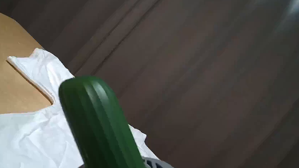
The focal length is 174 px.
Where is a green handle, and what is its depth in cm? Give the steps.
Position in the image: (102, 146)
Opposite edges: (83, 160), (134, 138)
Apparent span = √((134 − 83)² + (160 − 138)²) = 56 px
Physical span ≈ 2.9 cm
Distance from the camera = focal length × physical span / apparent span = 174 × 2.9 / 56 = 9.0 cm
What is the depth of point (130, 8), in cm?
99.4
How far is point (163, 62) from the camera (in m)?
1.016
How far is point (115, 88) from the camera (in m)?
1.066
